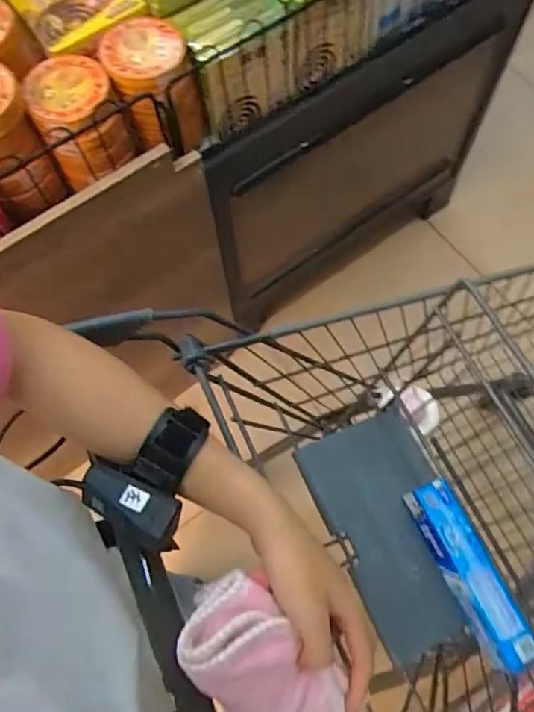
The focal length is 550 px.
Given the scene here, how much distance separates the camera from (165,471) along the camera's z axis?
38.4cm

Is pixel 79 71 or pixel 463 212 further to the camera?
pixel 463 212

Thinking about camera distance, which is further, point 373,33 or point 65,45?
point 373,33

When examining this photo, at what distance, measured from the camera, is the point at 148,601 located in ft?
1.22

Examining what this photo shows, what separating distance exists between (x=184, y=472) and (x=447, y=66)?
0.94 m

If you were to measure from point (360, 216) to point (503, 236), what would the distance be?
75.2 cm

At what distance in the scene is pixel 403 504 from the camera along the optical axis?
673 mm

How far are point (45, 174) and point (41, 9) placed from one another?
233 mm

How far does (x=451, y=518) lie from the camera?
2.039 ft

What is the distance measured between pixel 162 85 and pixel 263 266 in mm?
522

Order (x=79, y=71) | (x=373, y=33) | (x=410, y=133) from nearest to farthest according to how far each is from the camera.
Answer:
1. (x=79, y=71)
2. (x=373, y=33)
3. (x=410, y=133)

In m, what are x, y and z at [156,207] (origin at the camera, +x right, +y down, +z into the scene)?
(-0.157, -0.211, 0.782)

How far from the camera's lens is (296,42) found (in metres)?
0.76

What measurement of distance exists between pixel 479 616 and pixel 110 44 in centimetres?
81.9

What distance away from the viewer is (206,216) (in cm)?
91.1

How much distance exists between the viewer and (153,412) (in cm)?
39.4

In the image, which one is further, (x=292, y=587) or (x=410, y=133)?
(x=410, y=133)

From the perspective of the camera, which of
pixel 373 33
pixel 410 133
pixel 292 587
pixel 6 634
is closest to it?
pixel 6 634

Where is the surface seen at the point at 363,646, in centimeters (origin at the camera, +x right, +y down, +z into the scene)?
(6.8, 20.4, 38.4)

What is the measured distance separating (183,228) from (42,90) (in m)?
0.26

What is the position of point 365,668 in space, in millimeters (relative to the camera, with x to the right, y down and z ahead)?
(69, 217, 382)

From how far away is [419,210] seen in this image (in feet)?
5.06

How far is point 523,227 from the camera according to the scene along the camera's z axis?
6.105ft
